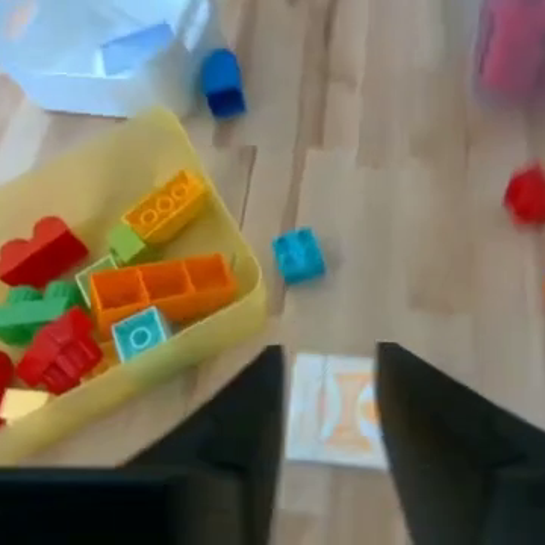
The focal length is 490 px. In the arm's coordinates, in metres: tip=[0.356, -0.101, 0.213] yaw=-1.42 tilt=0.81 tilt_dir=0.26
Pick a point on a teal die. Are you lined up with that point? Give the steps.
Teal die: pixel (141, 332)
Going straight down, the gripper lands at: (350, 463)
Offset right in the image ≈ -0.132 m
Offset up in the image ≈ 0.081 m
Image right, in the arm's axes = (cos(yaw), sin(yaw)) = (cos(-1.42), sin(-1.42)) = (0.150, -0.989)
Image up, in the arm's axes = (-sin(yaw), cos(yaw)) = (0.989, 0.150)
Move = offset right × image right + offset up × image up = -0.132 × (0.150, -0.989) + 0.081 × (0.989, 0.150) = (0.060, 0.143) m
Goal = tip + move = (0.356, -0.101) + (0.060, 0.143) = (0.416, 0.042) m
Length of the move = √(0.060² + 0.143²) = 0.155 m
Lined up (within 0.02 m)? 0.155 ≥ 0.02, so no
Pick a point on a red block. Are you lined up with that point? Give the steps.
Red block: pixel (34, 259)
Going straight down, the gripper lands at: (350, 463)
Offset right in the image ≈ -0.234 m
Offset up in the image ≈ 0.150 m
Image right, in the arm's axes = (cos(yaw), sin(yaw)) = (cos(-1.42), sin(-1.42)) = (0.150, -0.989)
Image up, in the arm's axes = (-sin(yaw), cos(yaw)) = (0.989, 0.150)
Move = offset right × image right + offset up × image up = -0.234 × (0.150, -0.989) + 0.150 × (0.989, 0.150) = (0.113, 0.254) m
Goal = tip + move = (0.356, -0.101) + (0.113, 0.254) = (0.469, 0.153) m
Length of the move = √(0.113² + 0.254²) = 0.278 m
Lined up (within 0.02 m)? 0.278 ≥ 0.02, so no
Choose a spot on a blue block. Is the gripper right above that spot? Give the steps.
Blue block: pixel (300, 259)
Going straight down, the gripper lands at: (350, 463)
Offset right in the image ≈ -0.027 m
Offset up in the image ≈ 0.139 m
Image right, in the arm's axes = (cos(yaw), sin(yaw)) = (cos(-1.42), sin(-1.42)) = (0.150, -0.989)
Image up, in the arm's axes = (-sin(yaw), cos(yaw)) = (0.989, 0.150)
Move = offset right × image right + offset up × image up = -0.027 × (0.150, -0.989) + 0.139 × (0.989, 0.150) = (0.133, 0.048) m
Goal = tip + move = (0.356, -0.101) + (0.133, 0.048) = (0.489, -0.053) m
Length of the move = √(0.133² + 0.048²) = 0.141 m
Lined up (within 0.02 m)? 0.141 ≥ 0.02, so no
